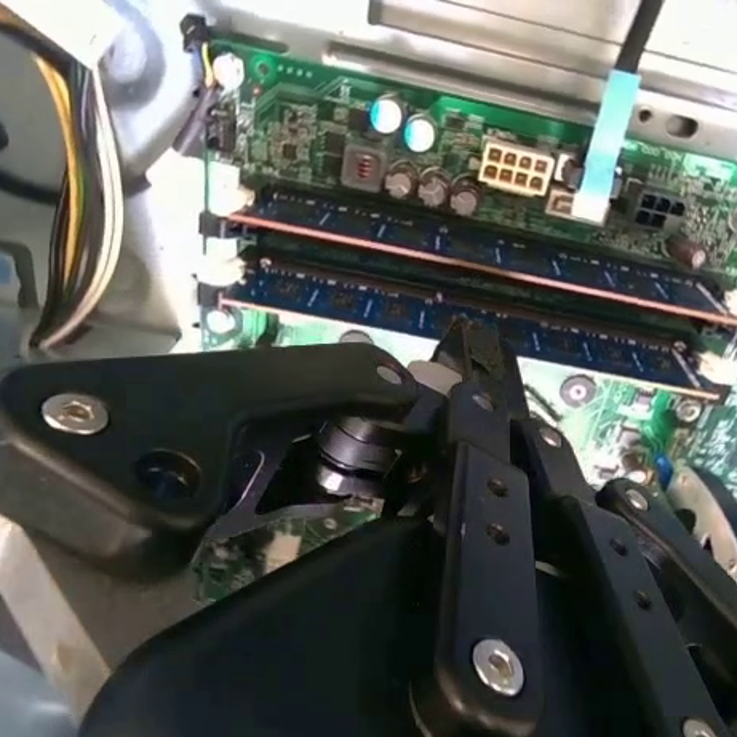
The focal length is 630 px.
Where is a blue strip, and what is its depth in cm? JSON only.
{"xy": [592, 199], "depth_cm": 16.0}
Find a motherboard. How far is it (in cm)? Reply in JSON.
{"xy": [670, 334], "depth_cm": 19.6}
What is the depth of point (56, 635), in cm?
6.2
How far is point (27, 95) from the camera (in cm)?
17.8
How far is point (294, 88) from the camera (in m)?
0.169
